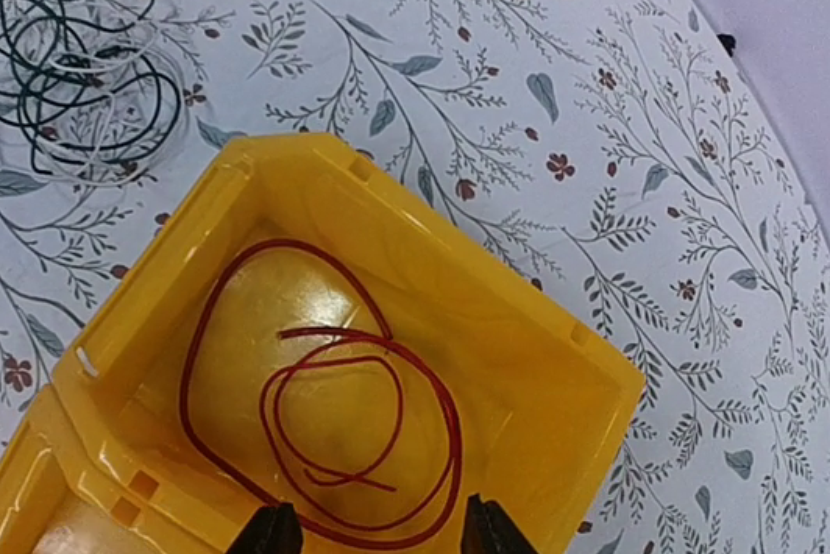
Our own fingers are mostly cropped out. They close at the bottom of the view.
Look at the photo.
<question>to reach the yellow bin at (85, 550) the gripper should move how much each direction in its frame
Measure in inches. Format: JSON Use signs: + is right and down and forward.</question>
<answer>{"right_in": -4.8, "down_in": 4.0, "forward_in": 1.8}</answer>
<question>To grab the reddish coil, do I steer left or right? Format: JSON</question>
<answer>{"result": "left"}</answer>
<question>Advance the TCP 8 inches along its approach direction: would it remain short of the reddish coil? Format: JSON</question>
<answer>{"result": false}</answer>
